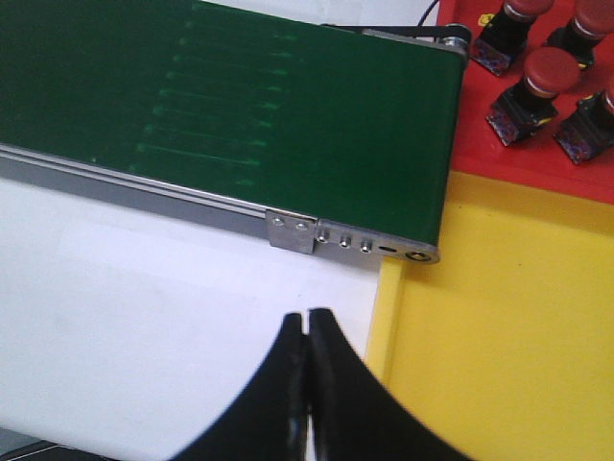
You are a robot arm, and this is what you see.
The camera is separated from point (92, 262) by 36 centimeters.
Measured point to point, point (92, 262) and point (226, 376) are 13 centimeters apart.
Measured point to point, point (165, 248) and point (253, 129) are 12 centimeters apart.
